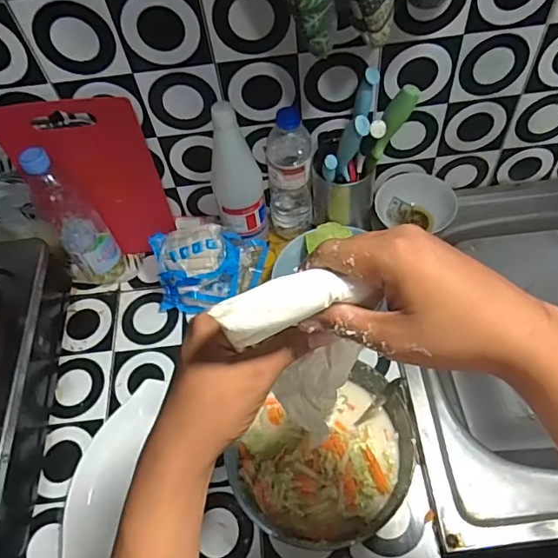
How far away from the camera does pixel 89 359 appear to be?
2.404ft

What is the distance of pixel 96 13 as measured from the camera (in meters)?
0.54

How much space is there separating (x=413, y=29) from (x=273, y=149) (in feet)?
0.74

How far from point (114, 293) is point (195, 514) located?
54.4 centimetres

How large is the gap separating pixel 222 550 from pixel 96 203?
1.625 feet

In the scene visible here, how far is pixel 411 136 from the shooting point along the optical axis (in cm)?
71.6

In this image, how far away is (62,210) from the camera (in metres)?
0.69

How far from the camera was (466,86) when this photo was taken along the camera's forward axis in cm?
64.5

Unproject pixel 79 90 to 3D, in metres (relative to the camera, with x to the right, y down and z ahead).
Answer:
(-0.251, -0.237, 0.625)

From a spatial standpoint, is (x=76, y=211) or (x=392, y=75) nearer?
(x=392, y=75)

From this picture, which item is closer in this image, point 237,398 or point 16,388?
point 237,398

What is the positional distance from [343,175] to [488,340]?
1.391 feet

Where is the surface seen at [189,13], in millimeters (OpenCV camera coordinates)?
(-99, -295, 546)

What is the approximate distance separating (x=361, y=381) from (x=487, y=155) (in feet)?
1.37

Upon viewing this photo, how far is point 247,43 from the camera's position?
57.8 cm

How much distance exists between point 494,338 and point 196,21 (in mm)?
484

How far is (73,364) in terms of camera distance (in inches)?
28.54

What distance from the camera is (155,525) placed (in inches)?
11.08

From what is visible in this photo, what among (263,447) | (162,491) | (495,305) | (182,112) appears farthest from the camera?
(182,112)

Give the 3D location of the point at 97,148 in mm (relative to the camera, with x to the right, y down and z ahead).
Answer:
(-245, -177, 671)

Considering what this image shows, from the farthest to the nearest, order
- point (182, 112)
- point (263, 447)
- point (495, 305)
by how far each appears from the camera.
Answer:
point (182, 112) → point (263, 447) → point (495, 305)

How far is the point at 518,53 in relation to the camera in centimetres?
61.0
